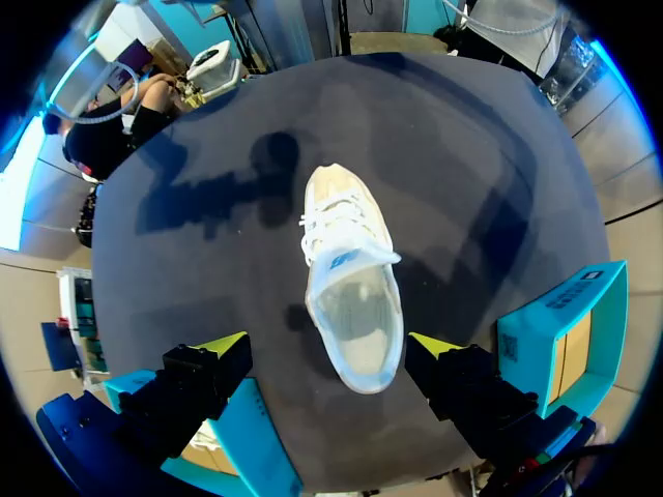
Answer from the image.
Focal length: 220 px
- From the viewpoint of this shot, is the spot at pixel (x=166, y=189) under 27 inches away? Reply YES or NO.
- YES.
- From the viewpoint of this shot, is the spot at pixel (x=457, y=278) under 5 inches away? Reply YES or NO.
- NO.
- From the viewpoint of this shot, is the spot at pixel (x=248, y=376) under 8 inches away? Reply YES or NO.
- NO.
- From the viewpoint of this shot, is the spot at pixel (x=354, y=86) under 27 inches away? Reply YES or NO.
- YES.
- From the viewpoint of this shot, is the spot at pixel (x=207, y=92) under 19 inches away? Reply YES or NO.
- NO.
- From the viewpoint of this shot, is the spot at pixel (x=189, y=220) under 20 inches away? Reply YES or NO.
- YES.
